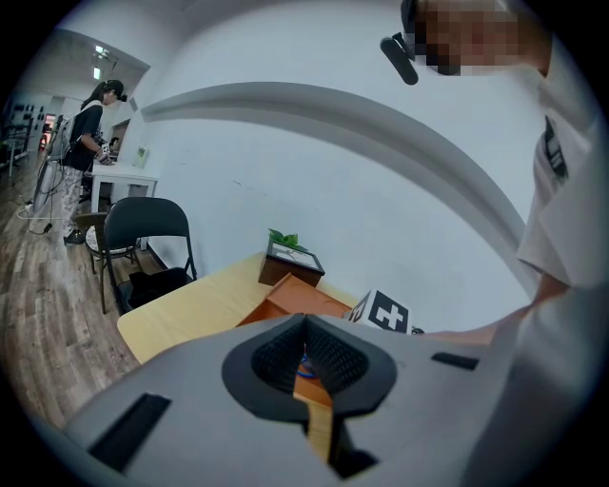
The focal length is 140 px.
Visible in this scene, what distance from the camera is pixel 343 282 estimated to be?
669mm

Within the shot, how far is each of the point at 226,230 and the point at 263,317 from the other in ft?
2.117

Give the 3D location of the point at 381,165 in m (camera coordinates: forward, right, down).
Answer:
(0.538, 0.331, -0.342)

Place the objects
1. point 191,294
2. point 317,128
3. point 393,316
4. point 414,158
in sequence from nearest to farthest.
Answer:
point 393,316, point 191,294, point 414,158, point 317,128

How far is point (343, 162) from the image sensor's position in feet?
1.895

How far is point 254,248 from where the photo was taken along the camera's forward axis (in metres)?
0.762

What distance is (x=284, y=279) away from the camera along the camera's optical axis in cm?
39.7

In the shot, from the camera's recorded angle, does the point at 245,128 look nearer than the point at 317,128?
No

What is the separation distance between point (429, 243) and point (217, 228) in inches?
45.28

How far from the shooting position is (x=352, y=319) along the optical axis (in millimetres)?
168

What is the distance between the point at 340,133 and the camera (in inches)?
21.88

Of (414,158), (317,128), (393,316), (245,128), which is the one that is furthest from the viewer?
(245,128)

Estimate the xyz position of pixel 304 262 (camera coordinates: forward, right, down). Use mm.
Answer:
(500, -4, 69)

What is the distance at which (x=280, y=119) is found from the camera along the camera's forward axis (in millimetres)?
608

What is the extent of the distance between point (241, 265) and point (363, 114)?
80.3 cm

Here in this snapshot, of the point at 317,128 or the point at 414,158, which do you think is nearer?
the point at 414,158

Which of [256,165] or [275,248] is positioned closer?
[275,248]

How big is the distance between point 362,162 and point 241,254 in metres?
0.786

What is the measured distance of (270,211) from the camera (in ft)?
2.302

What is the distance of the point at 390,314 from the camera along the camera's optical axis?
0.143 metres

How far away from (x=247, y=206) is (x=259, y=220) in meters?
0.103

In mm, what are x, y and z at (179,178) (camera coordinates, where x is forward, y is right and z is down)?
(856, -985, -511)

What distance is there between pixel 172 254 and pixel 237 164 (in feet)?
3.279
